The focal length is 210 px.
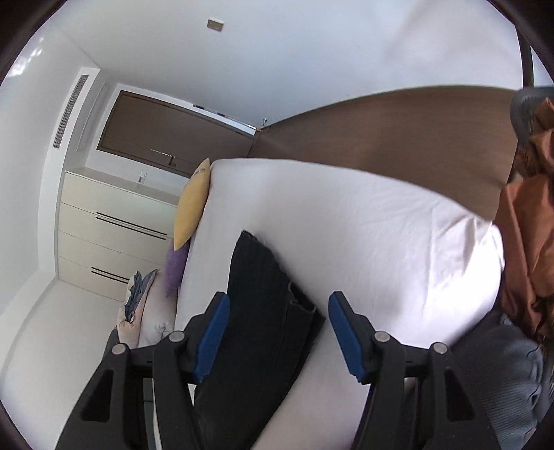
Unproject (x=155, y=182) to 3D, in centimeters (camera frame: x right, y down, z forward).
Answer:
(-172.9, -77.1, 256.5)

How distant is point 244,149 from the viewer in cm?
289.9

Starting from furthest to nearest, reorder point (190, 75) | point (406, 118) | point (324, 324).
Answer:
point (190, 75) → point (406, 118) → point (324, 324)

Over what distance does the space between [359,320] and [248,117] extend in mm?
2703

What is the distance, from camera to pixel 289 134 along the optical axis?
183.9 cm

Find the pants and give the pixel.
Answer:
[260, 311]

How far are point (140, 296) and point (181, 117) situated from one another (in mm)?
2445

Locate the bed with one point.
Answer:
(364, 235)

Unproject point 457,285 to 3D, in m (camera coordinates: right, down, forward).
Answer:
(0.123, 0.033, 0.104)

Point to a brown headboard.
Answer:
(398,131)

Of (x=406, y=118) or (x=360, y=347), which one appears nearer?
(x=360, y=347)

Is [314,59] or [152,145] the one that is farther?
[152,145]

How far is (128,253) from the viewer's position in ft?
7.88

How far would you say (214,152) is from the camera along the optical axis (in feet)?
9.19

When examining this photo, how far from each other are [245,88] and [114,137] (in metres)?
2.07

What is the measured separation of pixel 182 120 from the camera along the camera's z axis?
8.031 ft

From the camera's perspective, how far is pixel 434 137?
0.61m

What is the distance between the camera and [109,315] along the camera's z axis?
6.839 ft

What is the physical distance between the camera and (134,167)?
2.36m

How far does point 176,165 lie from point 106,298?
7.400 feet
